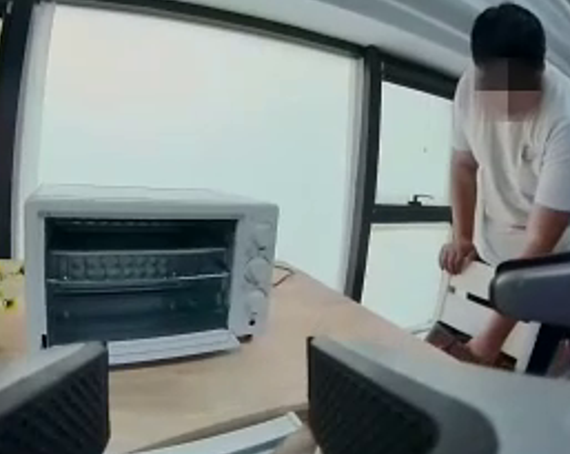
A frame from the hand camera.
Comparing point x=191, y=428 and the toaster oven near x=147, y=275, the smaller distance from the camera belongs to point x=191, y=428.
Point x=247, y=450 and point x=324, y=63 differ in depth, and the closer of them is point x=247, y=450.
The estimated depth of point x=227, y=16 from the camera is 128cm.
The distance between the lens and point x=320, y=120 is 165cm.
The straight-line distance between the toaster oven near x=147, y=275 and point x=227, y=16 is 126cm.
Between point x=313, y=129 and point x=123, y=432, the one that lies farther from the camera is point x=313, y=129.
